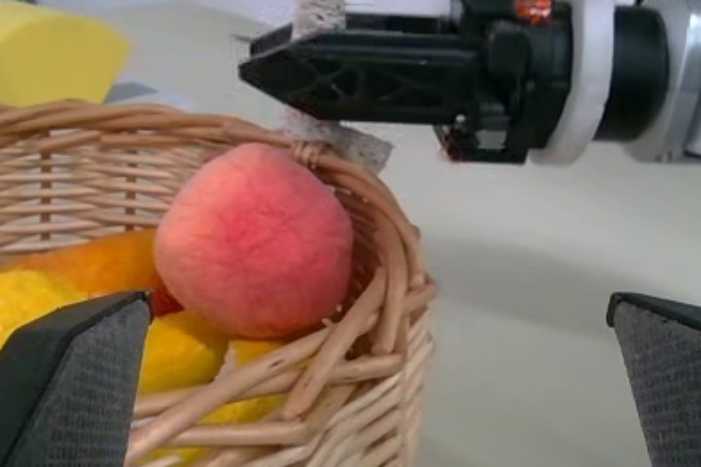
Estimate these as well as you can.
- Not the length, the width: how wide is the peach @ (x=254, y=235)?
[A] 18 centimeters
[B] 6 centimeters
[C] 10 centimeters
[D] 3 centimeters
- [B]
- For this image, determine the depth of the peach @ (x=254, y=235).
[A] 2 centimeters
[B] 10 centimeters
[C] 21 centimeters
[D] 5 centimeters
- [C]
